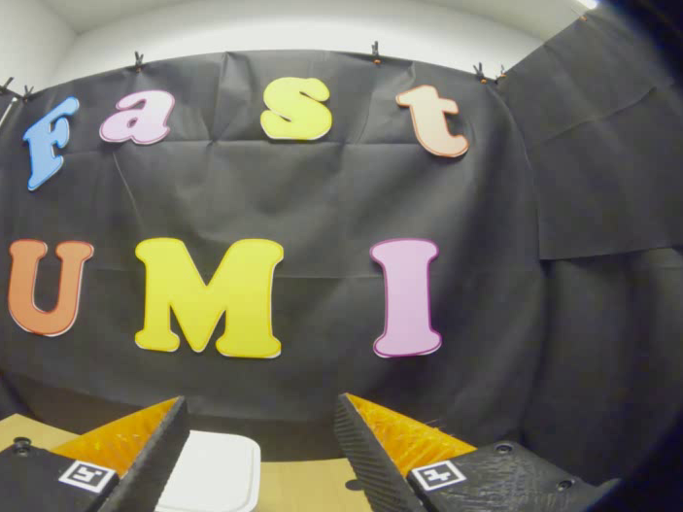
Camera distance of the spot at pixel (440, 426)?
about 67.9 centimetres
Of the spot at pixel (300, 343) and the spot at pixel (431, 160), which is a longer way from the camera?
the spot at pixel (431, 160)
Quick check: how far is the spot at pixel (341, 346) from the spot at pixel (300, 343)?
about 8.8 centimetres
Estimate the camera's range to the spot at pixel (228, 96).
about 74.2 centimetres
